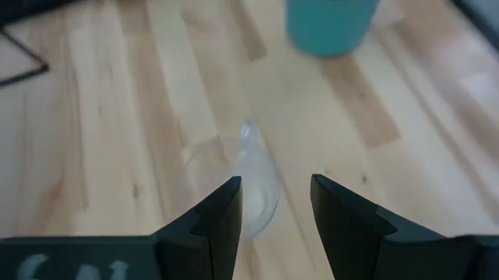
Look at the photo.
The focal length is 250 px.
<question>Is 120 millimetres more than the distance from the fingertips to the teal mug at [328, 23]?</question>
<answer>no</answer>
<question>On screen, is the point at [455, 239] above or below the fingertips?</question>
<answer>below</answer>
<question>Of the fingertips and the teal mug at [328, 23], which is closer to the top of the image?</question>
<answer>the teal mug at [328, 23]</answer>
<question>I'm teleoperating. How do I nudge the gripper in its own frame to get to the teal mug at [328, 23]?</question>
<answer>66 millimetres right, 82 millimetres up and 180 millimetres forward</answer>
